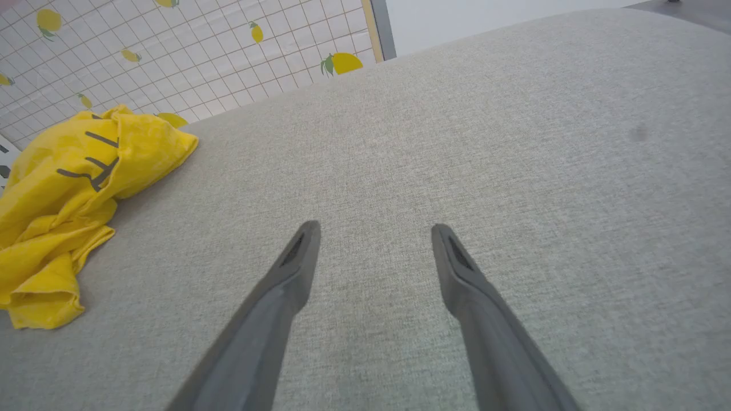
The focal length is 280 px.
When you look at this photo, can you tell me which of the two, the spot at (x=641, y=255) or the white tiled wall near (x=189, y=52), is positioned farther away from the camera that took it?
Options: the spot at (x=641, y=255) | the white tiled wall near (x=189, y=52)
the white tiled wall near (x=189, y=52)

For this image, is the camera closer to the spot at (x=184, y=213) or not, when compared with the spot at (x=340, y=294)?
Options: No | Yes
No

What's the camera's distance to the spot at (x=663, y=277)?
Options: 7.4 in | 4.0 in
4.0 in

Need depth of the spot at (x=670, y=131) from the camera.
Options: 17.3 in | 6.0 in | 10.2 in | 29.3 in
6.0 in

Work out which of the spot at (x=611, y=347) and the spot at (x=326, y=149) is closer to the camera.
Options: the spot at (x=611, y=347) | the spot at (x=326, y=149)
the spot at (x=611, y=347)

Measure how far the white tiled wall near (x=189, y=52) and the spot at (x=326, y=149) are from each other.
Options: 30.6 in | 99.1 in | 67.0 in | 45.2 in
30.6 in

